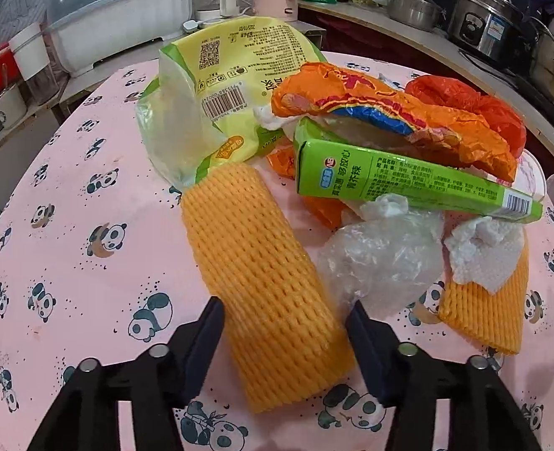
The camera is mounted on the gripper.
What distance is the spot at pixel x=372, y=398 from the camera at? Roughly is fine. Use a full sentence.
The estimated depth of the spot at pixel x=372, y=398 from the camera is 10 cm.
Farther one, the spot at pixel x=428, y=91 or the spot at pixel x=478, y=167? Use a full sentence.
Comparing the spot at pixel x=428, y=91 with the spot at pixel x=478, y=167, the object at greater depth is the spot at pixel x=428, y=91.
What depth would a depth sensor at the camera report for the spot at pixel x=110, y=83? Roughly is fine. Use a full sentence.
From the lens, the spot at pixel x=110, y=83 is about 33 cm away.
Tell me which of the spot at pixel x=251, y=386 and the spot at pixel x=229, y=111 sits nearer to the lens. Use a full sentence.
Between the spot at pixel x=251, y=386 and the spot at pixel x=229, y=111, the one that comes first in depth is the spot at pixel x=251, y=386.
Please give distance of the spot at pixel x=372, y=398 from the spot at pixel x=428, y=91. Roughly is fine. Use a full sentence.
The estimated distance from the spot at pixel x=428, y=91 to the spot at pixel x=372, y=398 is 28 cm.
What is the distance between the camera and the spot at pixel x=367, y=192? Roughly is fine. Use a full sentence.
The spot at pixel x=367, y=192 sits 10 cm from the camera.
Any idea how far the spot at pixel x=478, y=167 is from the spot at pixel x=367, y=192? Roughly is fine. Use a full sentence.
The 3D distance between the spot at pixel x=478, y=167 and the spot at pixel x=367, y=192 comes to 6 cm.
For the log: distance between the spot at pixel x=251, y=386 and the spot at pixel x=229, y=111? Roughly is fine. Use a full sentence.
The distance from the spot at pixel x=251, y=386 to the spot at pixel x=229, y=111 is 18 cm.
